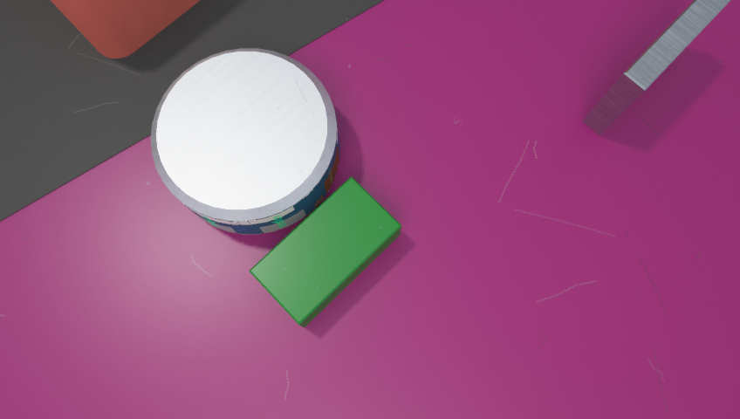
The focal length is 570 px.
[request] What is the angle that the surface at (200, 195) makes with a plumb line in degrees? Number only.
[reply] 89
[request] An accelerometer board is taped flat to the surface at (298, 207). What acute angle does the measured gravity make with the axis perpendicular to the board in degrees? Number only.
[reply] 89
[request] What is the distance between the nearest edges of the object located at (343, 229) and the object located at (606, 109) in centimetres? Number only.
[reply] 11.3
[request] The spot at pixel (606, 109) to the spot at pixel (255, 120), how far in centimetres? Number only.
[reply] 16.6
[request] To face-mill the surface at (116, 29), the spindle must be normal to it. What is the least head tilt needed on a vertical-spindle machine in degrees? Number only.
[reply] 90
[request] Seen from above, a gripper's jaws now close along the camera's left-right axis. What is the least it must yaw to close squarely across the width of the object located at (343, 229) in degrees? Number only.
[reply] 46
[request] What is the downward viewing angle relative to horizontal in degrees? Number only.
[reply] 75
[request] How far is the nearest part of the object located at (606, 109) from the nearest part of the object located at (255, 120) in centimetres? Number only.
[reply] 12.6
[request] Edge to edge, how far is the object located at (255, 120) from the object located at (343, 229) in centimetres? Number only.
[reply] 0.5
